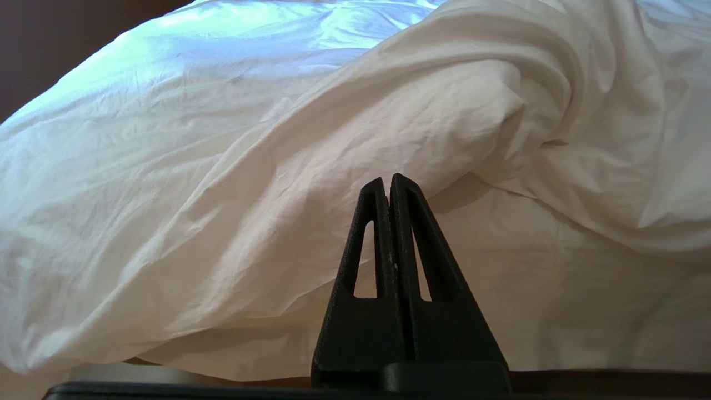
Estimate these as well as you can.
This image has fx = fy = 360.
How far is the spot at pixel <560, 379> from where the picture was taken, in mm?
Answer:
499 mm
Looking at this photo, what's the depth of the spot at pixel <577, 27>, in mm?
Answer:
309 mm
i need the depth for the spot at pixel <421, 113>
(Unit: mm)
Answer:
235 mm
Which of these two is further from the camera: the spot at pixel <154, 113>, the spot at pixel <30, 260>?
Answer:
the spot at pixel <154, 113>
